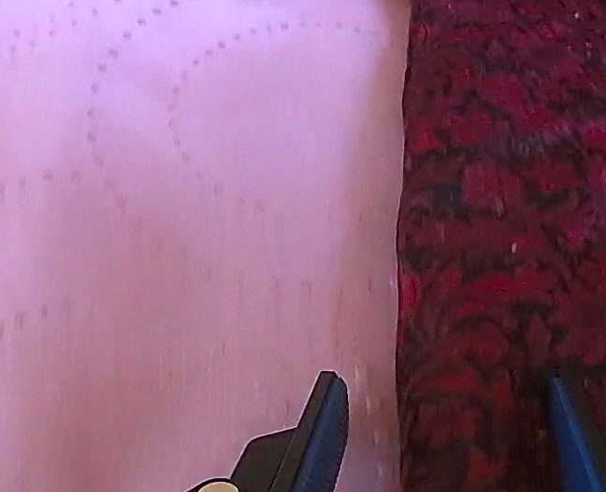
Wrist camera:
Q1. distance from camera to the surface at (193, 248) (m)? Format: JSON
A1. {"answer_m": 0.161}

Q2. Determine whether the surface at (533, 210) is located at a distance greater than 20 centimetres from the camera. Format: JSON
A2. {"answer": false}

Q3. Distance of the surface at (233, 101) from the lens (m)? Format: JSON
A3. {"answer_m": 0.199}

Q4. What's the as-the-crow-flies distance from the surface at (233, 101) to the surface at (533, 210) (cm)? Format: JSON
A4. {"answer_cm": 11.0}

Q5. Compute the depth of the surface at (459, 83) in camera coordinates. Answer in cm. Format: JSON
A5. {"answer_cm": 18.3}

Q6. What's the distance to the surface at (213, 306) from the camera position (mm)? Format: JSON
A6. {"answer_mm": 151}

